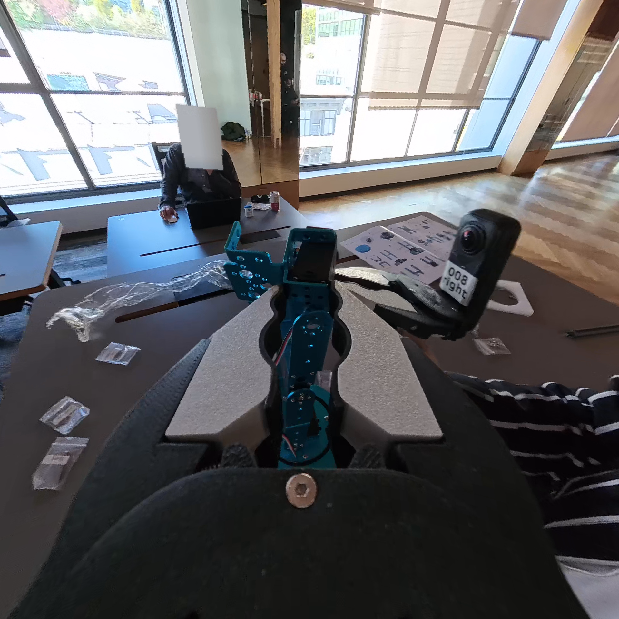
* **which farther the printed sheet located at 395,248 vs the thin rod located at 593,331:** the printed sheet
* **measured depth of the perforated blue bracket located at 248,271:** 14 centimetres
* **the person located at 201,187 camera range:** 202 centimetres
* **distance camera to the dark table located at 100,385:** 43 centimetres
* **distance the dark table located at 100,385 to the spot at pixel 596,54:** 767 centimetres
